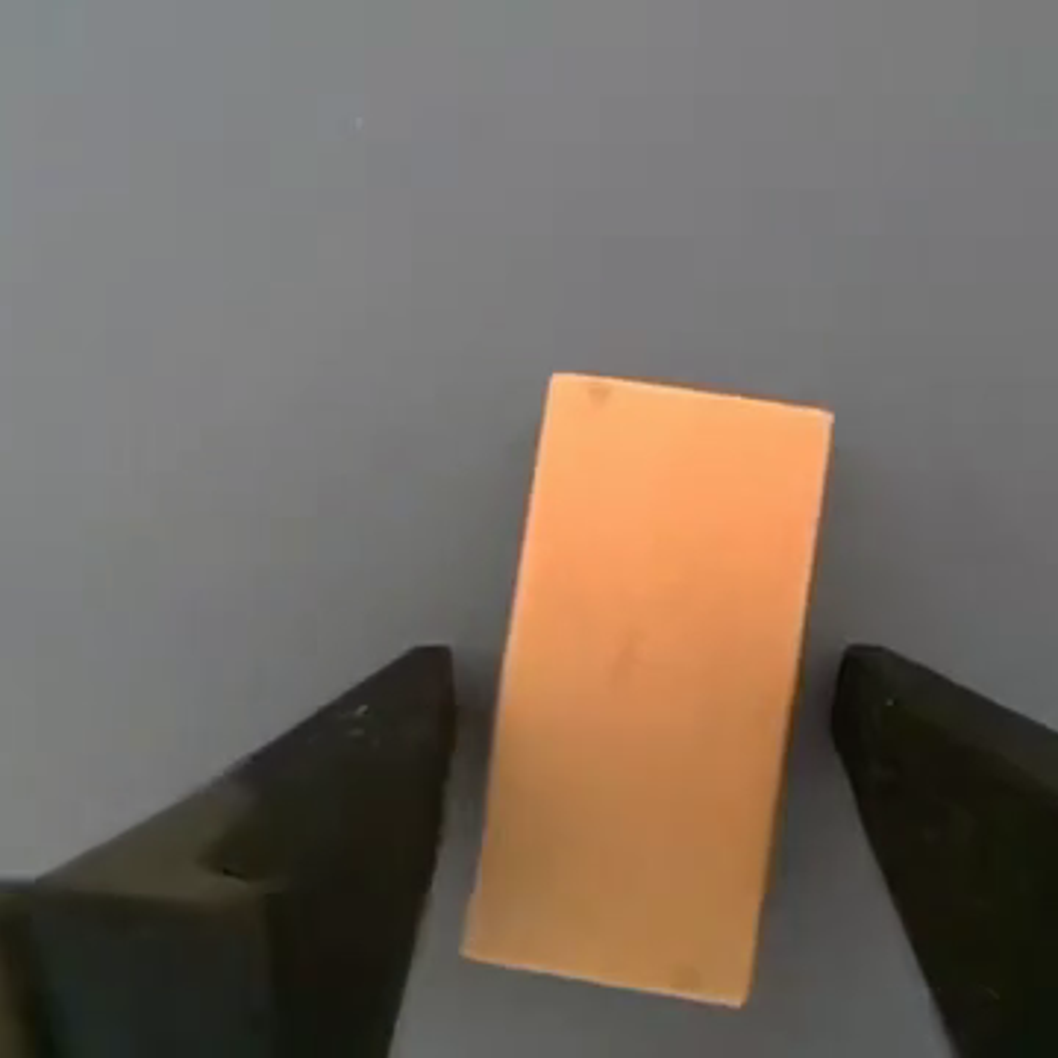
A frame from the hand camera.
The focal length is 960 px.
I'd like to know the width of the orange bar located at column 648, row 686. Measure in m. A rough figure will do. Digits only. Answer: 0.03
Depth estimate for the orange bar located at column 648, row 686, please. Measure in m. A rough figure will do. Digits only. Answer: 0.09
what length is the orange bar located at column 648, row 686
Measure in m. A rough figure will do. Digits only. Answer: 0.06
